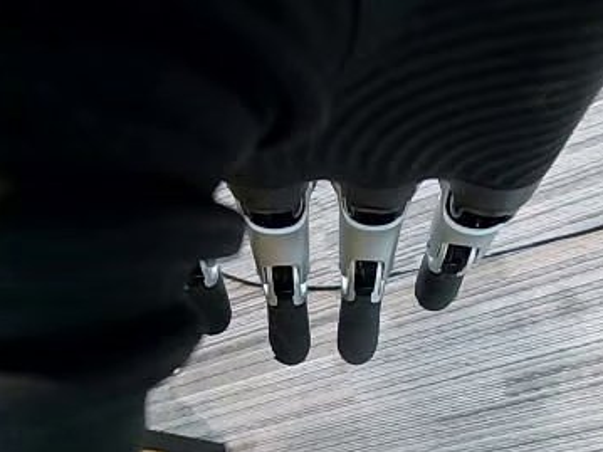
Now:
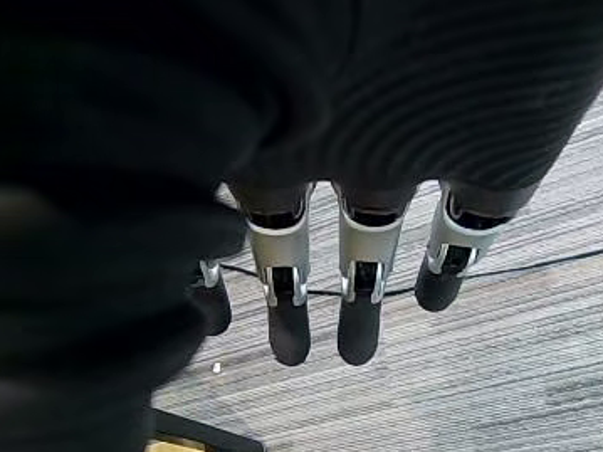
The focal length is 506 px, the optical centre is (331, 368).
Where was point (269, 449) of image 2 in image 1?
[232, 450]
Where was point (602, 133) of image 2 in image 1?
hidden
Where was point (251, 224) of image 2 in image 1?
on the gripper
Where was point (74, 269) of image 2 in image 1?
on the gripper
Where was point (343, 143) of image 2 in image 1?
on the gripper
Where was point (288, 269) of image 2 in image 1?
on the gripper
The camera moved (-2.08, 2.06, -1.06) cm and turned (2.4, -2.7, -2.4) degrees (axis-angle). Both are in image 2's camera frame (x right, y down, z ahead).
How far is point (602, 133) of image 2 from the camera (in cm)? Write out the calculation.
Same point in image 1: hidden, so can't triangulate
Depth ≈ 58.8 cm
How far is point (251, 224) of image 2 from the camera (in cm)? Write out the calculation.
Same point in image 1: it moves with the camera, so can't triangulate
Depth ≈ 11.5 cm
